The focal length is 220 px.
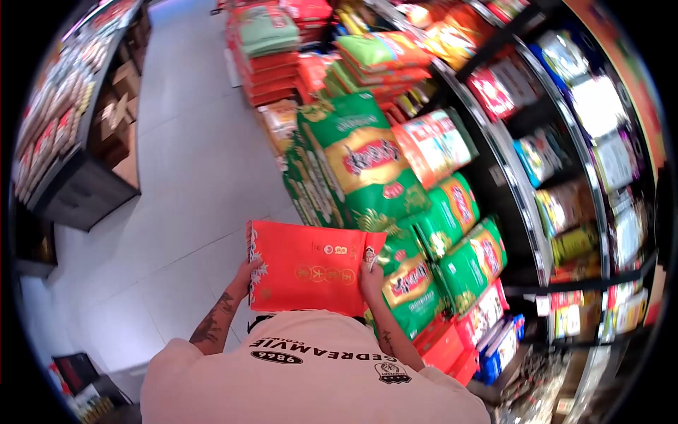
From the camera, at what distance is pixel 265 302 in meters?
0.524

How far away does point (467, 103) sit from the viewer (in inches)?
34.13

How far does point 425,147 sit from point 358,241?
0.744 meters

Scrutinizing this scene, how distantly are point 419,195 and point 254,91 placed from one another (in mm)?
1356

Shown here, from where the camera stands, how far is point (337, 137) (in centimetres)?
80.0

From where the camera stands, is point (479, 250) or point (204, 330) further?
point (479, 250)

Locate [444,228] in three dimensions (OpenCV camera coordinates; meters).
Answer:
(0.598, 0.074, 1.154)

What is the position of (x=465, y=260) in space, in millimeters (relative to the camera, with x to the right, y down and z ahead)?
(687, 247, 1041)

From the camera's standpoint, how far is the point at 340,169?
797mm

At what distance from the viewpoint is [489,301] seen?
1.047m

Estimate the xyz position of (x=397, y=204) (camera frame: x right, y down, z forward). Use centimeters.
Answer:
(21.5, -4.3, 81.8)

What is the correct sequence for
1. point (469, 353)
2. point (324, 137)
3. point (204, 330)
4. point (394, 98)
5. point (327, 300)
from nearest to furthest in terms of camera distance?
point (204, 330) < point (327, 300) < point (324, 137) < point (469, 353) < point (394, 98)

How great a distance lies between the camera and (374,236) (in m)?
0.588

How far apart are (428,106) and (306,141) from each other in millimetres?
849

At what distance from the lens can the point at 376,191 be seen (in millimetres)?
801

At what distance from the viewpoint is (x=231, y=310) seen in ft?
1.467

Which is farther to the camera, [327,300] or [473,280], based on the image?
[473,280]

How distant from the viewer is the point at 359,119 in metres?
0.823

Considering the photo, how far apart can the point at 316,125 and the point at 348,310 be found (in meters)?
0.675

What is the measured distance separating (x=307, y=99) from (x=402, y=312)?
151.4cm

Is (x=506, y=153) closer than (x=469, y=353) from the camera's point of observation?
Yes

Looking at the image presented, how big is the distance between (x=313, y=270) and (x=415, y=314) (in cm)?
79.9

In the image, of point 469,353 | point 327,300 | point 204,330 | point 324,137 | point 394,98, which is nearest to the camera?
point 204,330
